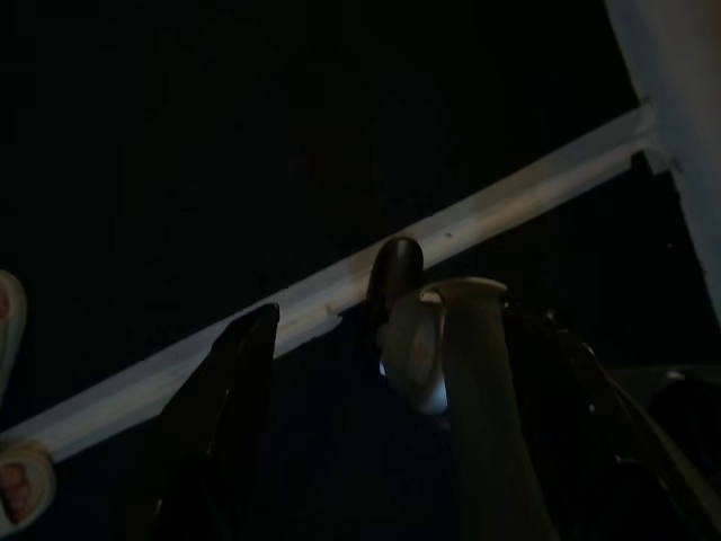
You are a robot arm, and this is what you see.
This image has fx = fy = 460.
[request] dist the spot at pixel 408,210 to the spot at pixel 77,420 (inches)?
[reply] about 20.6 inches
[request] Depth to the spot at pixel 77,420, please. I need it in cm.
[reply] about 60.4 centimeters
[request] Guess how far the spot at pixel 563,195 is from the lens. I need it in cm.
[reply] about 61.4 centimeters
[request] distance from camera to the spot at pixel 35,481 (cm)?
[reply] about 60.0 centimeters
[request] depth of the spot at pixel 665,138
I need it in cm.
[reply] about 60.1 centimeters
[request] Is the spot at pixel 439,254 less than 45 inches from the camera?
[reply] yes
